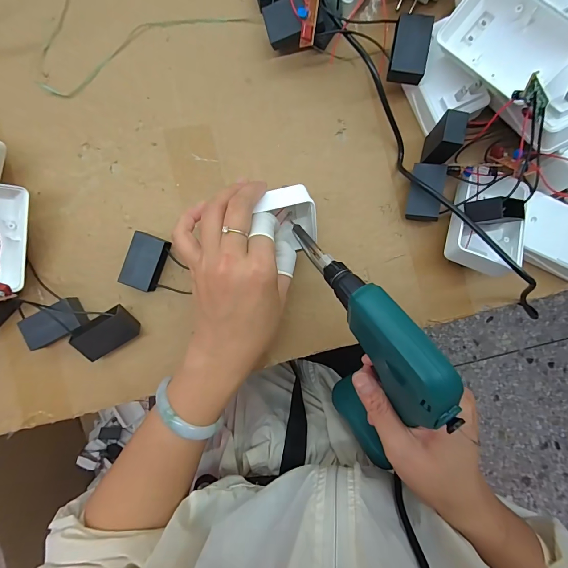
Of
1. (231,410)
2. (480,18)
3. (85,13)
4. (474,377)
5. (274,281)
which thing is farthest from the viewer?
(474,377)

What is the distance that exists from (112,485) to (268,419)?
0.161 m

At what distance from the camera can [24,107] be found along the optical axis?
0.305m

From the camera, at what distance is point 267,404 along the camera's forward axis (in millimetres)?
412

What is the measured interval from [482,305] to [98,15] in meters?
0.457

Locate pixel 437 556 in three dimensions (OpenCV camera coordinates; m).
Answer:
(0.113, 0.200, 0.252)

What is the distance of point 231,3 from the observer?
1.015 ft

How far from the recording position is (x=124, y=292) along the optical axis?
1.023 feet

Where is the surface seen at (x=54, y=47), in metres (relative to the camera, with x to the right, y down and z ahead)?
(-0.214, -0.221, 0.305)

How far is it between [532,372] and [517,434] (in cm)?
20.6

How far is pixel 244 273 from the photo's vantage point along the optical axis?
22.2cm

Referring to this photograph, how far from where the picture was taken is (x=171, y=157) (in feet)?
1.013

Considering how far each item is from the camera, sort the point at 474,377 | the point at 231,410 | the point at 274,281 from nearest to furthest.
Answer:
the point at 274,281
the point at 231,410
the point at 474,377

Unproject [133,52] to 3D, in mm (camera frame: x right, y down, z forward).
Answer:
(-141, -218, 307)

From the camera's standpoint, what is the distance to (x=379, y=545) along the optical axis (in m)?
0.218

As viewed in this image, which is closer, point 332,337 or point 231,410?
point 332,337

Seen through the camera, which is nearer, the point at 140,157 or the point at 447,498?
the point at 447,498

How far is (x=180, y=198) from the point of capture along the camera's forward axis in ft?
1.021

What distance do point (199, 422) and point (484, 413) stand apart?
114.9 centimetres

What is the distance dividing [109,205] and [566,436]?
1.442m

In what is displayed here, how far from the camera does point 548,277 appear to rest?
0.317 metres

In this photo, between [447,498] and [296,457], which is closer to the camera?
[447,498]

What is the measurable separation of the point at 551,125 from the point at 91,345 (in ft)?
1.367
